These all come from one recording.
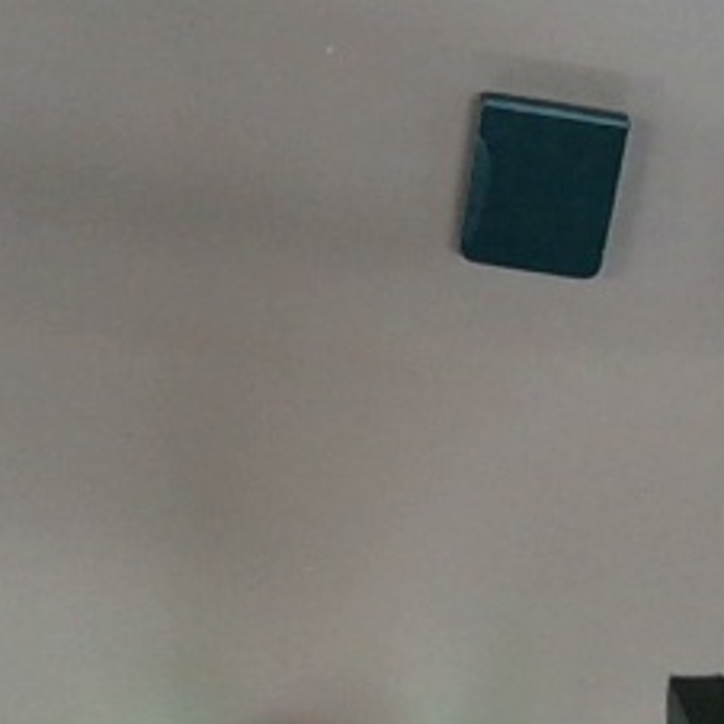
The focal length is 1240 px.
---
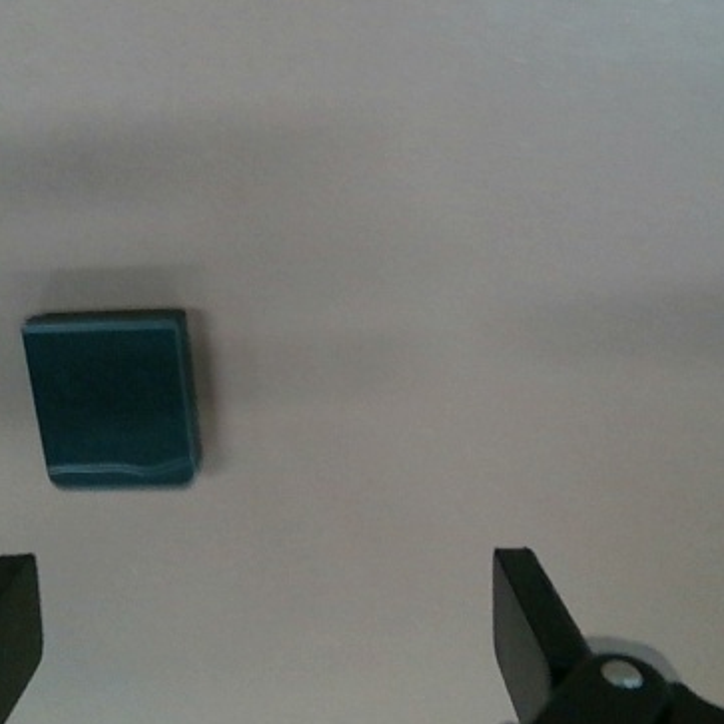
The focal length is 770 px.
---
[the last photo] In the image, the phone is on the left.
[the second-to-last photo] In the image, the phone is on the right.
